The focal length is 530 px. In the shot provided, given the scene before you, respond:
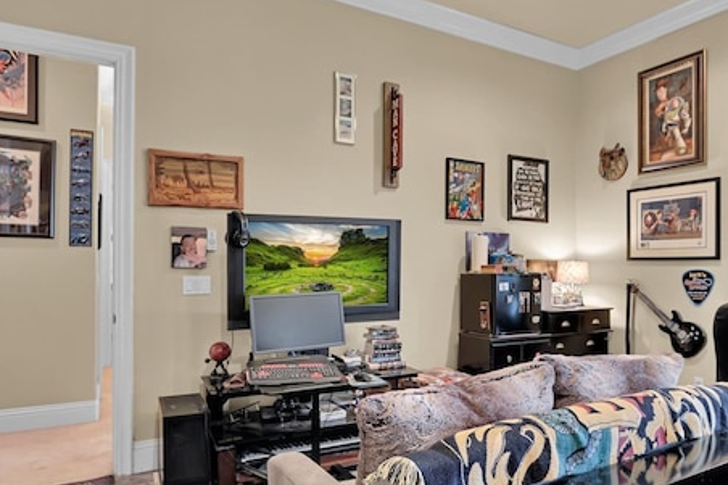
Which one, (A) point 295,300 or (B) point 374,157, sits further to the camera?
(B) point 374,157

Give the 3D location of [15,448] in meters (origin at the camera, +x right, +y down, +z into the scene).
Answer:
(-2.33, 1.39, 3.62)

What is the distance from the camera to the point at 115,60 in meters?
3.24

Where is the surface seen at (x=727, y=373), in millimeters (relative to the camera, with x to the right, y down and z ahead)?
(1927, 692, 2730)

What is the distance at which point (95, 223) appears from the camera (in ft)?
14.4

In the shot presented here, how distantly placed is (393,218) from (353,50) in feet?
4.14

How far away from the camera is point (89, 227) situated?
431 centimetres

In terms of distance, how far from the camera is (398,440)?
1348 millimetres

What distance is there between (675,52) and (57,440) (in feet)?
18.3

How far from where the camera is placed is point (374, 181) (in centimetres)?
402

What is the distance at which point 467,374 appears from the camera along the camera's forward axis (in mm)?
4057

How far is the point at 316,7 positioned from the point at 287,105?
76cm

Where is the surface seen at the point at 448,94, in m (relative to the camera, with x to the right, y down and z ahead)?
(0.70, -1.21, 4.40)

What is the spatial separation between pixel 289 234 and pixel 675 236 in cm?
309

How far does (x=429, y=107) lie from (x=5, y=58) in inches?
122

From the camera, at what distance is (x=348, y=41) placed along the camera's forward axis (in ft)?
13.0

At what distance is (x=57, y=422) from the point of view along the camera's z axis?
4094 mm

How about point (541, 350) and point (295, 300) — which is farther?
point (541, 350)

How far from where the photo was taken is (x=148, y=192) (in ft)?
10.8

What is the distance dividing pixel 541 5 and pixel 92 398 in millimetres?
4722

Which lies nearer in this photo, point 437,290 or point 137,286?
point 137,286
